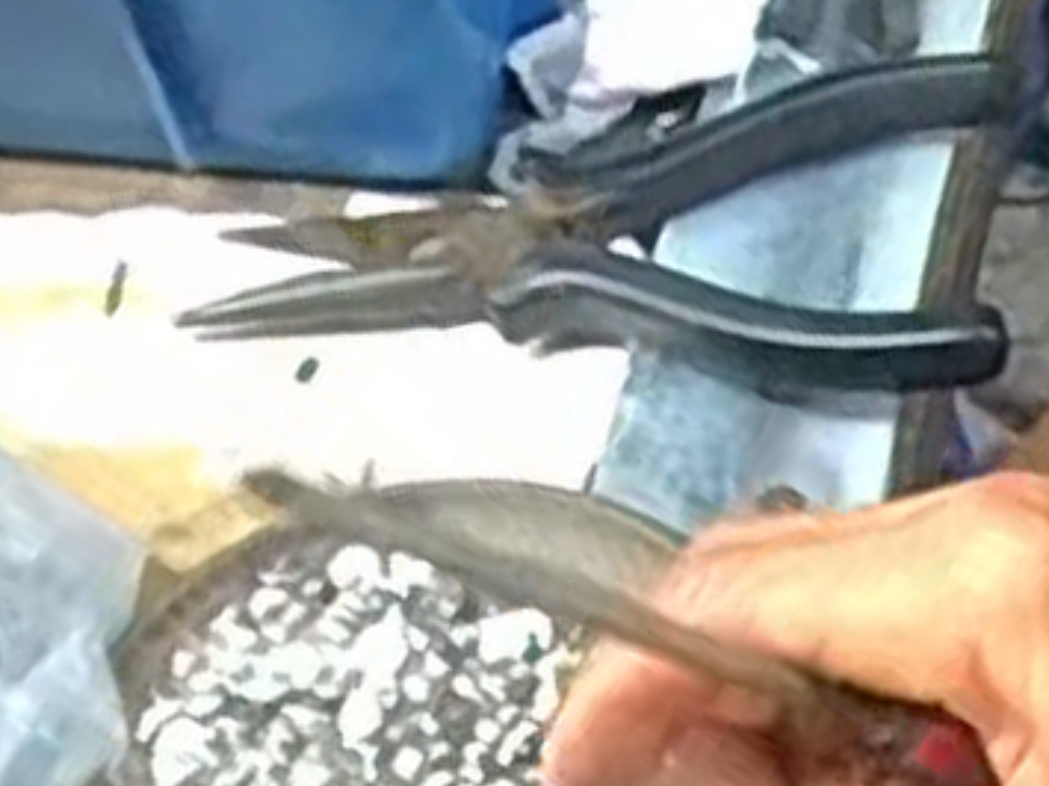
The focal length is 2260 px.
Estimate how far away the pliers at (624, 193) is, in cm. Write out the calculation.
Opposite edges: (180, 320), (1015, 77)
Real size across the view ~ 16.0 cm
Apparent size = sqrt((1015 - 180)**2 + (320 - 77)**2) = 870 px
Depth = focal length * real size / apparent size = 2260 * 16.0 / 870 = 41.6 cm
